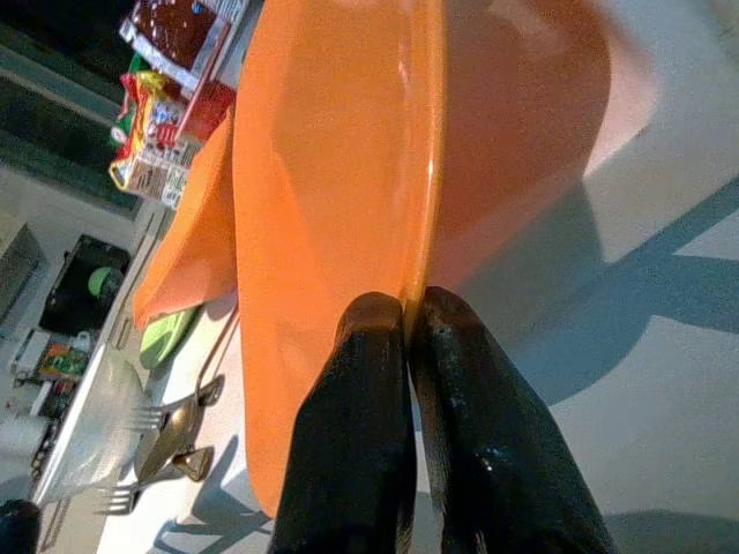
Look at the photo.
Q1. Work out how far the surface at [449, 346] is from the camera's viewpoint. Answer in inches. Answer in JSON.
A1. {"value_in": 2.9}

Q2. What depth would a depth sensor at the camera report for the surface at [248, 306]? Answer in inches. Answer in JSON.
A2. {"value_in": 9.9}

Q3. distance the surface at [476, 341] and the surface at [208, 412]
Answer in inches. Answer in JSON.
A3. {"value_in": 10.0}

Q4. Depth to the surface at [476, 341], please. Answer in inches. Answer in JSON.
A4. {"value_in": 2.9}

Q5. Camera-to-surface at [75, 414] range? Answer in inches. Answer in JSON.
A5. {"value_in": 16.3}

